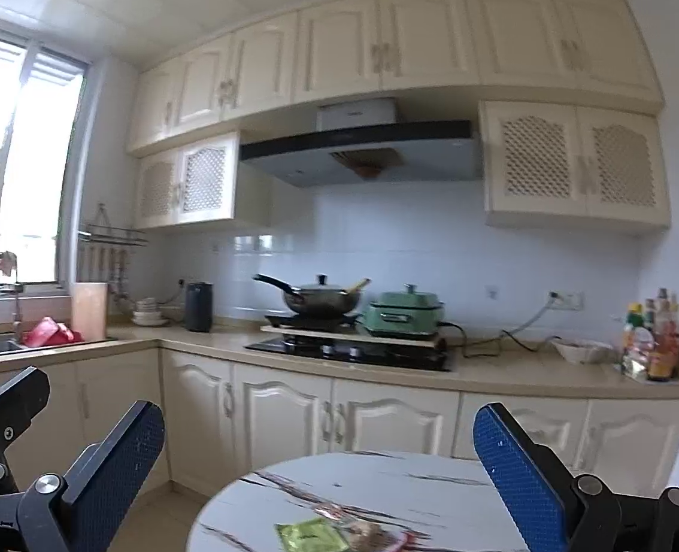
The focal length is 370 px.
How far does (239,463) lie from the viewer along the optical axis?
49.31 inches

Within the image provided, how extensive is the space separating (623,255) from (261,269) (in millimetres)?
1713

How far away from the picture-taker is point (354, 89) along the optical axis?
48.92 inches

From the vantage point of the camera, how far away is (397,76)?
1.184 metres

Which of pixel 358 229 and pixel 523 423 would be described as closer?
pixel 523 423

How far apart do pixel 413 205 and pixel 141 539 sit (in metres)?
1.800

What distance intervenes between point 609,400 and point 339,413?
83.4 centimetres

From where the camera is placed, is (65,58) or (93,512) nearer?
(93,512)

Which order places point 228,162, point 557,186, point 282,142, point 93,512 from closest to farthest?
1. point 93,512
2. point 557,186
3. point 282,142
4. point 228,162

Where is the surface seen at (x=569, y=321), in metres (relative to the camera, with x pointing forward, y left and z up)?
(1.300, -0.948, -0.169)

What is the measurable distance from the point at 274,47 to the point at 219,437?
166.0cm

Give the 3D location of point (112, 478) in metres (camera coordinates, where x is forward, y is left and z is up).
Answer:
(0.067, 0.055, -0.049)

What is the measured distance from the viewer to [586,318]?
1273 mm

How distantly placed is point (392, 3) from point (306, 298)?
125.3 cm

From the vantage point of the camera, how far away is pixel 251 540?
0.385 meters

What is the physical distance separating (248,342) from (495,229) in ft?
3.660

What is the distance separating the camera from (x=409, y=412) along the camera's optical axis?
3.334 ft

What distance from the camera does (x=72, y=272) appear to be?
4.826 ft

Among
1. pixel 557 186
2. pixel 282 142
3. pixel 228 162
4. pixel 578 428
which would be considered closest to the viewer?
pixel 578 428

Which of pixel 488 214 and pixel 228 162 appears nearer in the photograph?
pixel 488 214

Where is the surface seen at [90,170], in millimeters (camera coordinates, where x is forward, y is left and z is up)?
(1538, 1269, 572)

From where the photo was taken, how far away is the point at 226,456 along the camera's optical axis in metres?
1.274

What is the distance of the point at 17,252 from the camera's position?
48.93 inches
